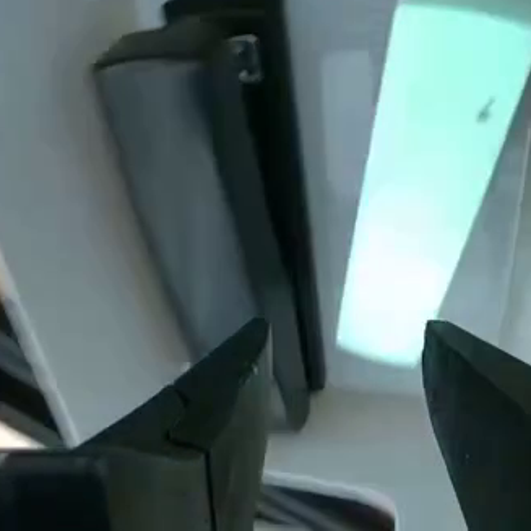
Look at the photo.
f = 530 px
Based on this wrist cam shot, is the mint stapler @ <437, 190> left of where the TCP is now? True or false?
false
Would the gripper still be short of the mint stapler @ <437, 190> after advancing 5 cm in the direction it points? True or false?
false
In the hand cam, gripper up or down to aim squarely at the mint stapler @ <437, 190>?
up
